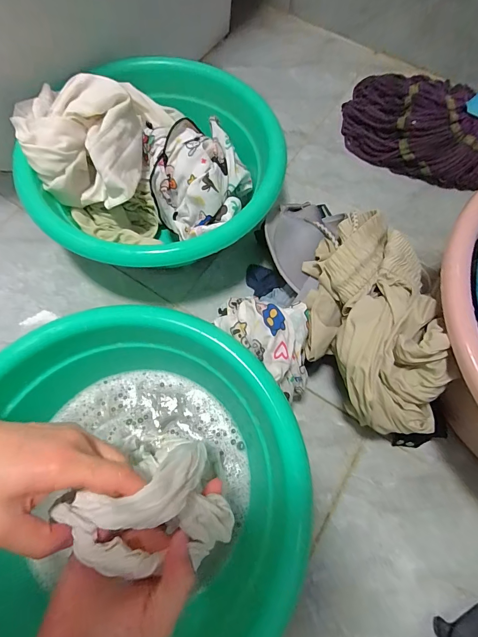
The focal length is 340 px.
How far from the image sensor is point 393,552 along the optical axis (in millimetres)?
378

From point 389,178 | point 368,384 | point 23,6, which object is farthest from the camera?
point 389,178

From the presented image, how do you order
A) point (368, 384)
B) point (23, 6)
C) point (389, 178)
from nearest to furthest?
point (368, 384) < point (23, 6) < point (389, 178)

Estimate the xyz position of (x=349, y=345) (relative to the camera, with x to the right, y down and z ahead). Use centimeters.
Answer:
(10.9, 2.7, 33.4)

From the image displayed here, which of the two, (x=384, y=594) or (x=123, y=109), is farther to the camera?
(x=123, y=109)

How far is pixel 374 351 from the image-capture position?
32.1cm

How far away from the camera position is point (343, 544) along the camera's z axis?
381mm

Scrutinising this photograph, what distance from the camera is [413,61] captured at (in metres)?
0.690

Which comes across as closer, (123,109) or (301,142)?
(123,109)

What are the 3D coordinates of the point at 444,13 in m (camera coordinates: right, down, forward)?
(0.391, -0.580, 0.640)

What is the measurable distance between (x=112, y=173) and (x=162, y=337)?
0.695ft

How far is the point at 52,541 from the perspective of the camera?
0.208 m

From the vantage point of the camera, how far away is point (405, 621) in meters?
0.355

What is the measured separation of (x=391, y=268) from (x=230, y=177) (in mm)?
228

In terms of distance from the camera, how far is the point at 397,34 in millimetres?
696

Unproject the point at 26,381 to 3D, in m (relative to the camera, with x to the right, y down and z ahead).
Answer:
(-0.214, 0.064, 0.340)

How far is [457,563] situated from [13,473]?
1.490ft

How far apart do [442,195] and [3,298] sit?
0.686 meters

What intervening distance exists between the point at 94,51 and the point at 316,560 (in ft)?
2.554

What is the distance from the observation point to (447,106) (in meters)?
0.522

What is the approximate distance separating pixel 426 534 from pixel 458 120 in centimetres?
58.9

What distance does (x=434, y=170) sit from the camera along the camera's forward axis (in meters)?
0.562

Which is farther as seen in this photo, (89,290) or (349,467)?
(89,290)
